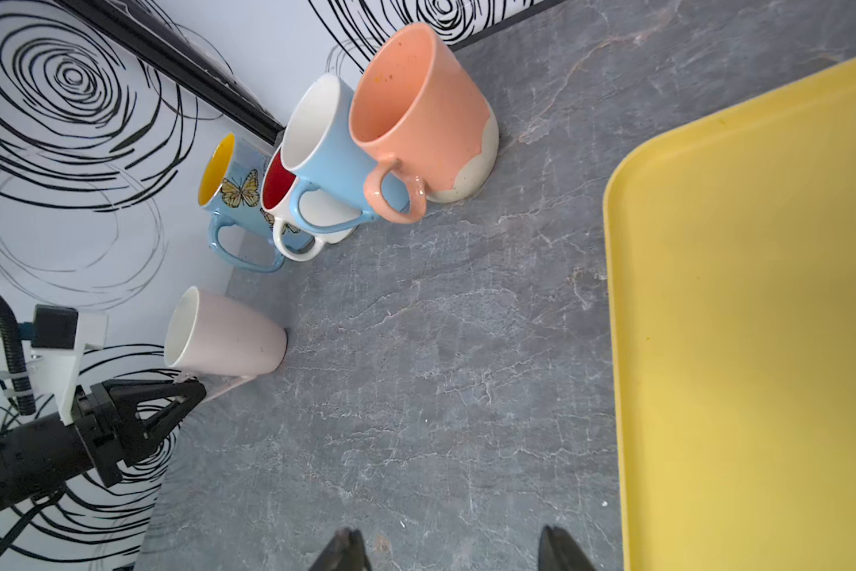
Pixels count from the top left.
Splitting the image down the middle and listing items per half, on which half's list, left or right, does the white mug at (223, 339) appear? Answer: left
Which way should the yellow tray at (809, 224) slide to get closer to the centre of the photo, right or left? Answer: left
